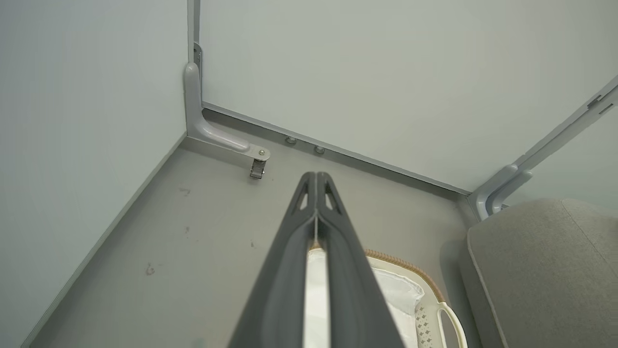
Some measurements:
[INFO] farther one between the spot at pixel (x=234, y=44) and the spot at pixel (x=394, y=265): the spot at pixel (x=234, y=44)
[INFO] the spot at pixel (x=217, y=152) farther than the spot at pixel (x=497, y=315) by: 8.0in
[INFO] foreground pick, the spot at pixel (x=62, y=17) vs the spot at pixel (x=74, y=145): the spot at pixel (x=62, y=17)
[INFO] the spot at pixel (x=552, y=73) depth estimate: 20.4in
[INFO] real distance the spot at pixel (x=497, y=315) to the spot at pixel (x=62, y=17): 31.4in
